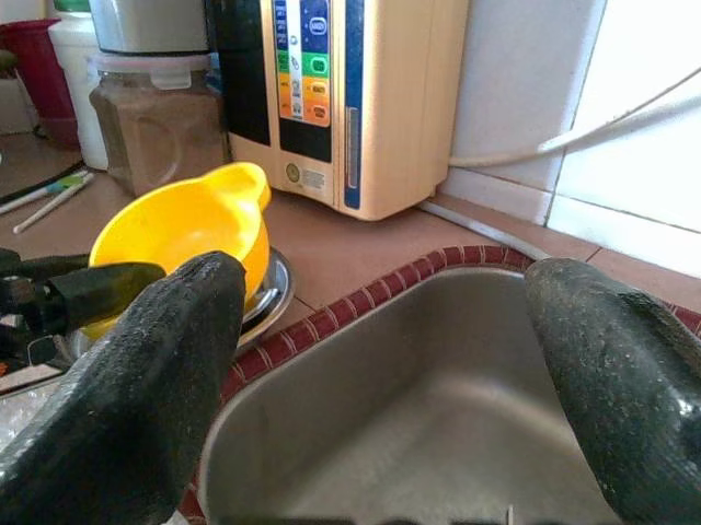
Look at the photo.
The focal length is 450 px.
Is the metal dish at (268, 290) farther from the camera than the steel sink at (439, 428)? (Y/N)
N

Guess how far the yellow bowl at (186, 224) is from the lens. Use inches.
approx. 11.9in

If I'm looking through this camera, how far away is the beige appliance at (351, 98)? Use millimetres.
approx. 351mm

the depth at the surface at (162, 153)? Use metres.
approx. 0.442m

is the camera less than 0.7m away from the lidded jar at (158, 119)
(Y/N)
Y

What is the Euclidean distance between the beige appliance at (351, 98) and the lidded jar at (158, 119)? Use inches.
approx. 8.0in

